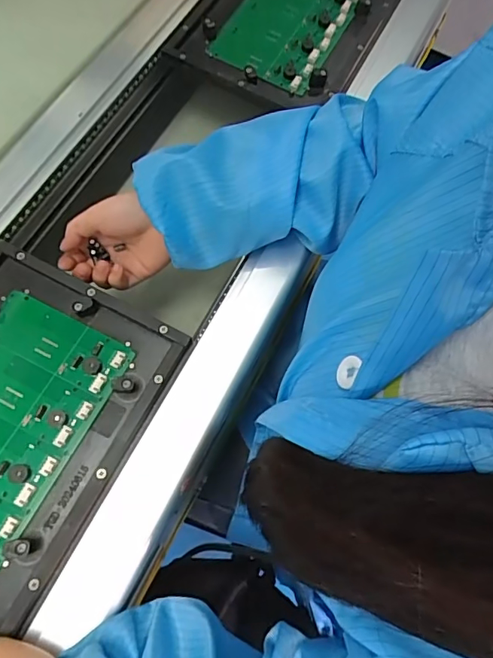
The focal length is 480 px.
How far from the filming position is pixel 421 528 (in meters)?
0.17

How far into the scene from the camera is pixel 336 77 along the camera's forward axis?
20.41 inches

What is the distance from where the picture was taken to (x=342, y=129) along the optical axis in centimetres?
38.2

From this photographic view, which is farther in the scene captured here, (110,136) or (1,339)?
(110,136)

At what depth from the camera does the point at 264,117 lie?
0.42 meters

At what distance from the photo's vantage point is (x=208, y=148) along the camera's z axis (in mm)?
393

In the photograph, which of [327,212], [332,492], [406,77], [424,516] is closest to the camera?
[424,516]

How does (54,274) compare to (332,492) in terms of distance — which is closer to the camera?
(332,492)

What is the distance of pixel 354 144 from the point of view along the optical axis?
381mm

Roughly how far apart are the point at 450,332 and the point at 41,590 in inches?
12.81

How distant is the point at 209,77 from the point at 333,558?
483 millimetres

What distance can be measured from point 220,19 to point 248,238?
31.8 centimetres

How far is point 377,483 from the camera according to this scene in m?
0.21

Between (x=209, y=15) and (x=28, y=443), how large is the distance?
0.49 metres

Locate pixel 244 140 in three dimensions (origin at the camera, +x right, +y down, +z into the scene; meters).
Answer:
(-0.001, -0.163, 0.407)

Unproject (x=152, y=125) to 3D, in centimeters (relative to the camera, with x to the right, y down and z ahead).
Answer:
(-12.1, -26.4, 61.7)

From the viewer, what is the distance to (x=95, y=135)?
49.2cm

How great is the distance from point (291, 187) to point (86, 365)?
22.2cm

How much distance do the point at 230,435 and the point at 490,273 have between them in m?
0.39

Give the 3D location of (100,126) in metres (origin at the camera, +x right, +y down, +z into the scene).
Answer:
(-0.149, -0.210, 0.495)

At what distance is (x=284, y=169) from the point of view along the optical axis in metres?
0.39

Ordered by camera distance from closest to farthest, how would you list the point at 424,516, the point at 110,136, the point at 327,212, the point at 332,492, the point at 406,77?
the point at 424,516, the point at 332,492, the point at 406,77, the point at 327,212, the point at 110,136

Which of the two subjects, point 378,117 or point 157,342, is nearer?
point 378,117
